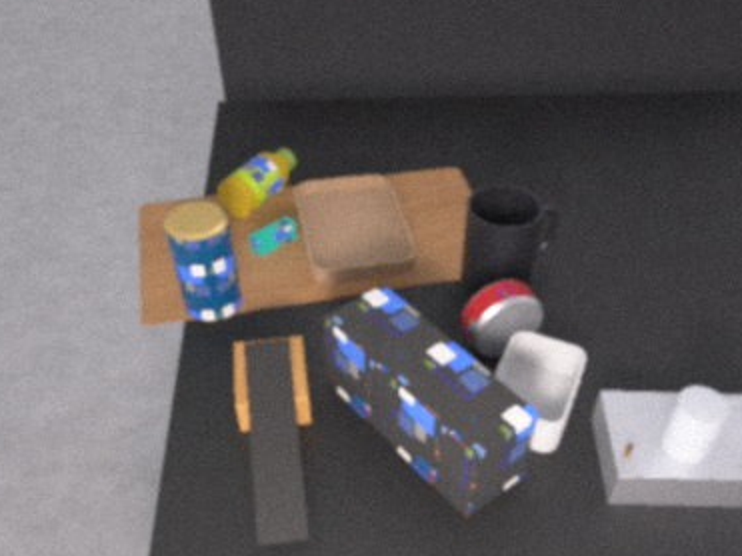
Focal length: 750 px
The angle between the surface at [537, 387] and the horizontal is 0°.
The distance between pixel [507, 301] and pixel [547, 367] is 0.097 metres.
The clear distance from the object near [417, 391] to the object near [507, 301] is 0.058 metres.
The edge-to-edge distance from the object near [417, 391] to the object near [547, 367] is 0.008 metres.
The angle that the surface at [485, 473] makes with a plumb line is 0°.
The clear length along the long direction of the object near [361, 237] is 0.186 metres.
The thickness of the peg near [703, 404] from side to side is 0.044 metres.
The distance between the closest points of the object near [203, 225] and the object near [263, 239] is 0.062 metres.
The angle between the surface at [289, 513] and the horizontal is 17°.
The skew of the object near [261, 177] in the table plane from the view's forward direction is 32°.
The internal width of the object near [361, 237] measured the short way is 0.125 metres.
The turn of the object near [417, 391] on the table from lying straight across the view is 52°.
